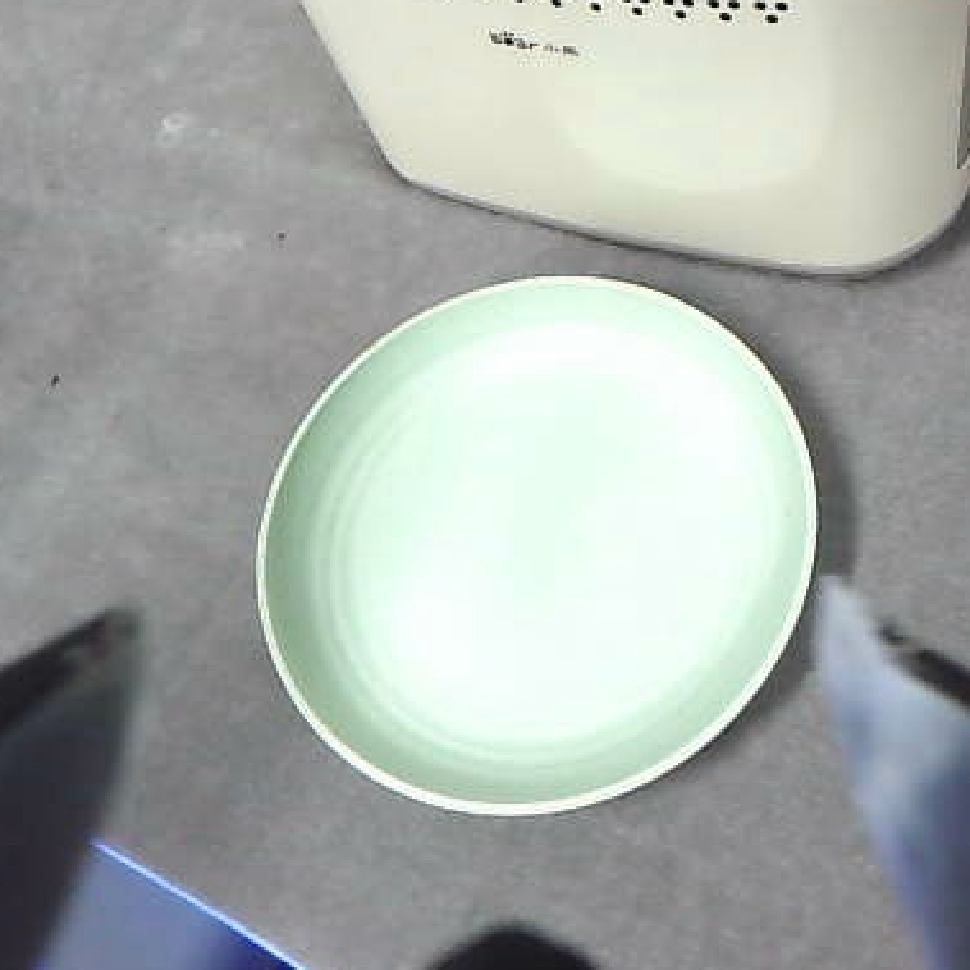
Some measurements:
- Looking at the plate at pixel 538,536, how wide is it (cm)? No need to be exact.
- 20 cm
- What's the camera depth reading for the plate at pixel 538,536 (cm)? No need to be exact.
- 42 cm
